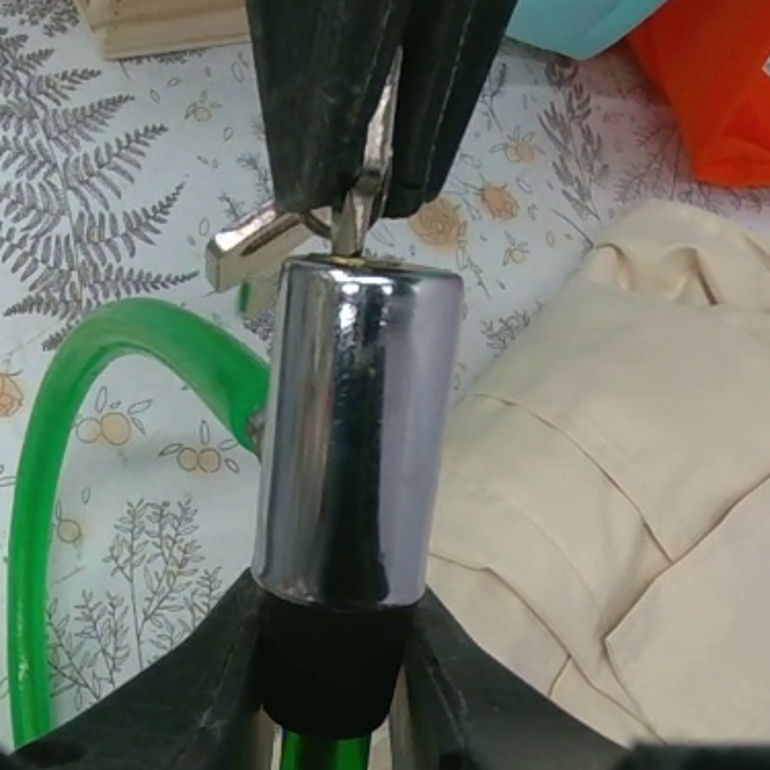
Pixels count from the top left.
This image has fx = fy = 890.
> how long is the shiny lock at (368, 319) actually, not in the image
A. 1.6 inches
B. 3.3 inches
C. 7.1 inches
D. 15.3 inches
A. 1.6 inches
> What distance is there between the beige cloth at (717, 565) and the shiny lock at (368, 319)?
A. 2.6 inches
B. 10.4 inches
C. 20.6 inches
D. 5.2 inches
B. 10.4 inches
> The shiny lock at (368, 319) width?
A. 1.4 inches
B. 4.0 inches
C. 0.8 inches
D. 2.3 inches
C. 0.8 inches
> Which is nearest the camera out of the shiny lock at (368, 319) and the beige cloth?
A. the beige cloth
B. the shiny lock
B. the shiny lock
